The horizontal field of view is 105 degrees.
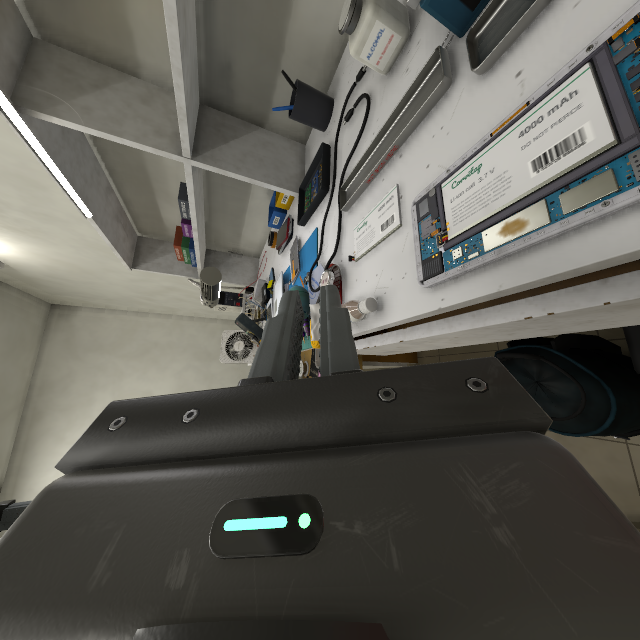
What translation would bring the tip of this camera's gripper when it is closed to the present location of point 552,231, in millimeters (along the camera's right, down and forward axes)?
(157, -46, 6)

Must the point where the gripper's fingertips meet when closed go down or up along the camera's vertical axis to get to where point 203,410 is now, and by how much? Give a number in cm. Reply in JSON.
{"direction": "down", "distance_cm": 3.5}

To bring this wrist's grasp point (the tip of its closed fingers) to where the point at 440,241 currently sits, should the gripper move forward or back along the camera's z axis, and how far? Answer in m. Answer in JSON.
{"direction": "forward", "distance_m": 0.086}

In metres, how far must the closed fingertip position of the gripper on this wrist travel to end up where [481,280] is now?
0.153

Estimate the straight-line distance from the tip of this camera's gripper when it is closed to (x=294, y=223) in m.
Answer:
0.715

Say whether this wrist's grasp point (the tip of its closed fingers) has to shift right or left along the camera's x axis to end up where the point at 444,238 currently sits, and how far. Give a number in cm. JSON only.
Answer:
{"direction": "right", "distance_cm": 12.5}

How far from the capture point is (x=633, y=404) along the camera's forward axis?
0.415m

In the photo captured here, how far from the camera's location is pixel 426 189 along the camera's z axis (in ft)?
0.864

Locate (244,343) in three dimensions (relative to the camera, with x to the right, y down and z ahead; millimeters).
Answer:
(-322, 100, 1033)

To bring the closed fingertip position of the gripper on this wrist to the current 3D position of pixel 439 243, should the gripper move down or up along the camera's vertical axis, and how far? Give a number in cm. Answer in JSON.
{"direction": "up", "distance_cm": 6.4}

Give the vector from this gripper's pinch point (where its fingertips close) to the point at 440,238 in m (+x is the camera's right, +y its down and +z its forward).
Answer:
(0.124, -0.069, 0.086)

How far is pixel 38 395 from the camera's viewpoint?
232.6 cm

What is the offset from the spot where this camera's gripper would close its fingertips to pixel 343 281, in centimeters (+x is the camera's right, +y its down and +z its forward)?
(4.7, -5.8, 28.5)

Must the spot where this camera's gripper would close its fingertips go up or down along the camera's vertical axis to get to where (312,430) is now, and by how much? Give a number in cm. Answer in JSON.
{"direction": "down", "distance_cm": 3.6}

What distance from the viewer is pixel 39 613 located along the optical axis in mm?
36

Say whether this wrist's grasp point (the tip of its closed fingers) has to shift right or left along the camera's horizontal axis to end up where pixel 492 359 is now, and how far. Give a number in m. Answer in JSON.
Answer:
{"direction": "right", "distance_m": 0.049}

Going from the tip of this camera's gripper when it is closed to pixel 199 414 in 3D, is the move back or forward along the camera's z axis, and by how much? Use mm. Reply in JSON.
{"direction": "back", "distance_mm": 89}
